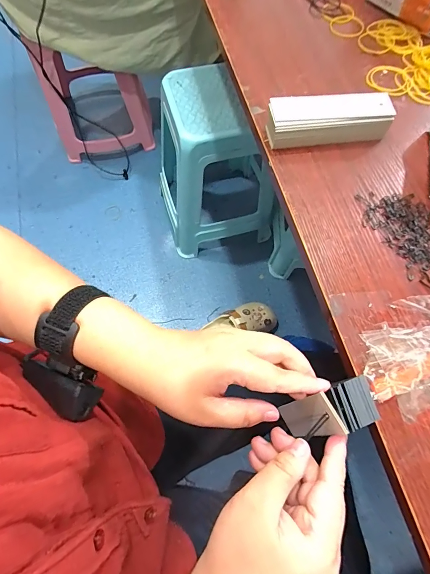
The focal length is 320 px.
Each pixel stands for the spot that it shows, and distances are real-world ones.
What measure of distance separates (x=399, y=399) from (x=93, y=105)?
159.8 cm

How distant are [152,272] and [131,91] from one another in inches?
23.32

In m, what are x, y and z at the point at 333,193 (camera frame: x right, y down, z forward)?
(0.119, -0.094, 0.325)

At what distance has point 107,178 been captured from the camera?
1232 millimetres

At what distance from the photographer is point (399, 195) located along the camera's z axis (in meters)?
0.33

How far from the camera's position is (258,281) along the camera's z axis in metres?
1.11

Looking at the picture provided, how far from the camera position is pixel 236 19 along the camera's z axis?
0.44 meters

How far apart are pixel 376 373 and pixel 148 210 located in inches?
41.57

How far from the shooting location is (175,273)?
1.10 meters

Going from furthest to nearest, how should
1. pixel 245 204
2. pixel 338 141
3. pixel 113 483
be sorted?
pixel 245 204, pixel 338 141, pixel 113 483

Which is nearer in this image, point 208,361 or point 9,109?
point 208,361

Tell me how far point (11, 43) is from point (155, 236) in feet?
3.39

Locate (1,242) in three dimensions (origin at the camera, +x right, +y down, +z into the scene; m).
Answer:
(-0.186, -0.039, 0.282)

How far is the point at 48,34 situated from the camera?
855mm

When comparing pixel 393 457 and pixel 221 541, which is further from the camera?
pixel 393 457

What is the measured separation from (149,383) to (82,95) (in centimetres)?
159.7

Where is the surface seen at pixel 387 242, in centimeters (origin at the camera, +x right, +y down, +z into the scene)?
(16.1, -4.1, 30.3)

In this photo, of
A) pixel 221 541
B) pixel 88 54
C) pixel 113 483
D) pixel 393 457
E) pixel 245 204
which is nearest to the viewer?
pixel 221 541

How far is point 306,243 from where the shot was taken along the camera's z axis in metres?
0.30

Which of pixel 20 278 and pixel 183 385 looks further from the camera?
pixel 20 278

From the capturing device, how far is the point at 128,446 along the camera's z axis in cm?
32.2

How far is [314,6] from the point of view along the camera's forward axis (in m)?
0.46

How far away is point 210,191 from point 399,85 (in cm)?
89.0
